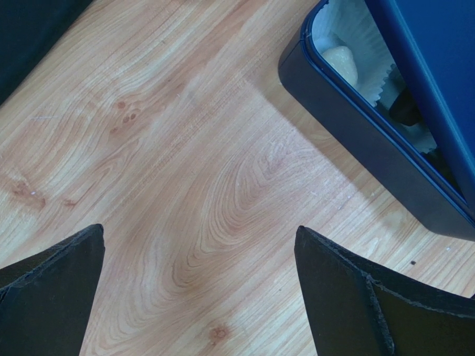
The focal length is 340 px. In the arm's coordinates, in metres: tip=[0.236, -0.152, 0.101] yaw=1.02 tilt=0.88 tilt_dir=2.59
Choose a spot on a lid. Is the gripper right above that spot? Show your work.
Lid: at (467, 94)
Going straight down, the gripper lands at: (199, 219)
Offset right in the image: about 0.139 m
Offset up in the image: about 0.070 m
Image right, in the arm's axes = (cos(yaw), sin(yaw)) = (cos(1.02), sin(1.02)) = (0.523, 0.852)
Image up, in the arm's axes = (-sin(yaw), cos(yaw)) = (-0.852, 0.523)
Move = offset right * image right + offset up * image up = 0.139 * (0.523, 0.852) + 0.070 * (-0.852, 0.523) = (0.013, 0.155) m
New position = tip + move = (0.236, -0.152) + (0.013, 0.155) = (0.249, 0.003) m
Length of the move = sqrt(0.013^2 + 0.155^2) = 0.156 m
Lined up (within 0.02 m)? 0.156 >= 0.02, so no
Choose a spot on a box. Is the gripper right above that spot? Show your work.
Box: at (364, 133)
Going straight down, the gripper lands at: (199, 219)
Offset right in the image: about 0.101 m
Offset up in the image: about 0.055 m
Image right, in the arm's axes = (cos(yaw), sin(yaw)) = (cos(1.02), sin(1.02)) = (0.523, 0.852)
Image up, in the arm's axes = (-sin(yaw), cos(yaw)) = (-0.852, 0.523)
Move = offset right * image right + offset up * image up = 0.101 * (0.523, 0.852) + 0.055 * (-0.852, 0.523) = (0.006, 0.115) m
New position = tip + move = (0.236, -0.152) + (0.006, 0.115) = (0.242, -0.037) m
Length of the move = sqrt(0.006^2 + 0.115^2) = 0.115 m
Lined up (within 0.02 m)? 0.115 >= 0.02, so no
